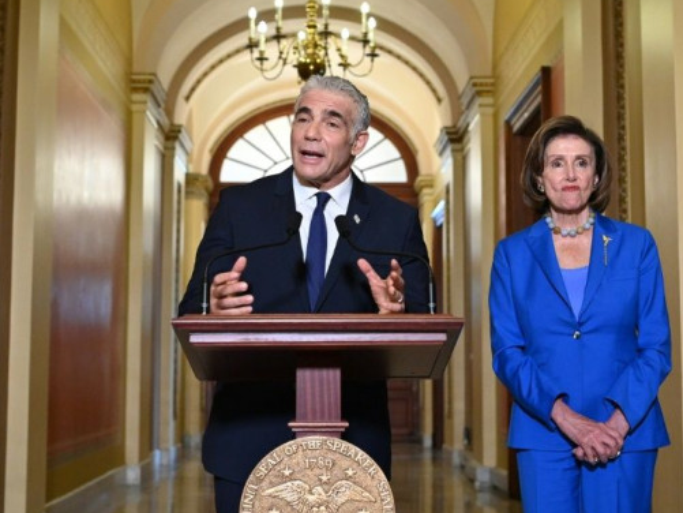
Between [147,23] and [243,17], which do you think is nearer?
[147,23]

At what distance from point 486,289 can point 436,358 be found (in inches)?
298

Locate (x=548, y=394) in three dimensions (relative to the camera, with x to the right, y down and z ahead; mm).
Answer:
(459, 306, 2613)

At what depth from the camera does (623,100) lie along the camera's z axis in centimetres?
624

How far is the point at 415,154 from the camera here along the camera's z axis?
1791 cm

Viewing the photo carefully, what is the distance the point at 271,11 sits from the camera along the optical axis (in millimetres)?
13190

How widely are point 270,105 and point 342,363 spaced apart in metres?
15.7

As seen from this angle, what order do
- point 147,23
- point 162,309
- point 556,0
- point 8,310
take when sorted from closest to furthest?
point 8,310 → point 556,0 → point 147,23 → point 162,309

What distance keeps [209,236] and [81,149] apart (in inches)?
237

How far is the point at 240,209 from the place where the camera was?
105 inches

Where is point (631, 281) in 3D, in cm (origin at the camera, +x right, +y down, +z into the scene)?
(67, 6, 270)

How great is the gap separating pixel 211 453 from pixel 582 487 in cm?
81

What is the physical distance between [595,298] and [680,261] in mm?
2222

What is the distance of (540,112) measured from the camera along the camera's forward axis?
336 inches

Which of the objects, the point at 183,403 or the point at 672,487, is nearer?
the point at 672,487

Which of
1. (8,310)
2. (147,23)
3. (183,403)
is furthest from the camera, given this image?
(183,403)

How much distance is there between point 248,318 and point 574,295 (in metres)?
0.92

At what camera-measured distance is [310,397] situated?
2264 mm

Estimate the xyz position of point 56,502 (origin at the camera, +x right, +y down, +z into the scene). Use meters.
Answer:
(-1.84, 1.59, 7.67)

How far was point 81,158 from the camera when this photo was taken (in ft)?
27.6

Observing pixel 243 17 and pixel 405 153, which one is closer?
pixel 243 17

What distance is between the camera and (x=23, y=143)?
6.68m

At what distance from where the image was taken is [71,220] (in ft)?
26.4
